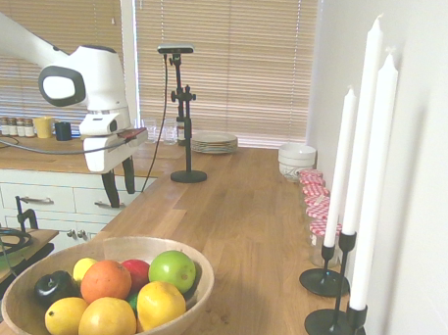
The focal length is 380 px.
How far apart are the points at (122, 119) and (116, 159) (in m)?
0.091
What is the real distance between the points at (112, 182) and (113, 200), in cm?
4.8
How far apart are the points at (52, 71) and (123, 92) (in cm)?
14.3
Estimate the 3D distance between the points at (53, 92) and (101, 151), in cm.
16.4
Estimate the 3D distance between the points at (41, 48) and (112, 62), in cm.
22.4
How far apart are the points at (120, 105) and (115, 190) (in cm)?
19.2
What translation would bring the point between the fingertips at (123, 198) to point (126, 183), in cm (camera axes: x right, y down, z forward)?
0.1, -3.7, 2.9
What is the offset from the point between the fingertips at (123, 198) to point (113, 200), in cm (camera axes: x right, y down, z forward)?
-0.6, 0.4, -5.1
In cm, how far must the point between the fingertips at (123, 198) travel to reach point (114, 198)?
5.4
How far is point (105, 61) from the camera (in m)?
0.800
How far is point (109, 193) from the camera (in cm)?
88.5
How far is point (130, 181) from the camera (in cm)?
97.0
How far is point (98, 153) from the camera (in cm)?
80.3
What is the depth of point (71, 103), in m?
0.823
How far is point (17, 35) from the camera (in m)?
0.862
